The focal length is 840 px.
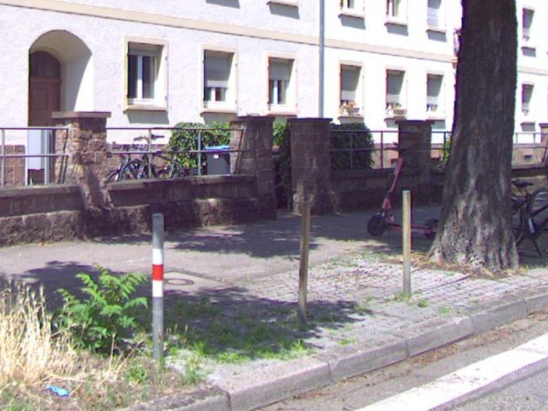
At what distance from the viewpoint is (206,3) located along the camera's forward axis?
2138 centimetres

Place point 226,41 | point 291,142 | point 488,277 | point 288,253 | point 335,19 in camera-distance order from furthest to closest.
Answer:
point 335,19, point 226,41, point 291,142, point 288,253, point 488,277

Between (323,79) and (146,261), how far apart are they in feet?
57.5

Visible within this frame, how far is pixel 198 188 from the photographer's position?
486 inches

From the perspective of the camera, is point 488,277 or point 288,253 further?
point 288,253

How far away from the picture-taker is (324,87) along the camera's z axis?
25813 millimetres

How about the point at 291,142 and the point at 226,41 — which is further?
the point at 226,41

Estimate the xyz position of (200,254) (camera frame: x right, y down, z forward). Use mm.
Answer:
(-809, 523, 9478)

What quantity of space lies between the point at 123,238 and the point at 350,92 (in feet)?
58.4

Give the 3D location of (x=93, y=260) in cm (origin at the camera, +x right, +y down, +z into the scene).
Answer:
(-186, 57, 875)

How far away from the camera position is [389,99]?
2912 cm

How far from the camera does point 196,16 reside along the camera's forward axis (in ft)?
69.3

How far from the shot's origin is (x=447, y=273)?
8791mm

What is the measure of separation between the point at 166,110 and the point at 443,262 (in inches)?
484

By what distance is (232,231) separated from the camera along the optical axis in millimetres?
11563

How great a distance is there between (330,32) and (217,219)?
571 inches

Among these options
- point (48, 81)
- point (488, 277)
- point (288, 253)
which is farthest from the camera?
point (48, 81)

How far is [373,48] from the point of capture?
27956mm

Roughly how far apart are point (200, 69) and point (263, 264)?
1290 centimetres

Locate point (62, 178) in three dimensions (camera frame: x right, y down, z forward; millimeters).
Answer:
(-2683, -308, 10646)

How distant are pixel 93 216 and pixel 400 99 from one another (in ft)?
67.7

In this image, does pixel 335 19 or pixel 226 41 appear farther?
pixel 335 19

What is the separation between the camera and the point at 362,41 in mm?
27431
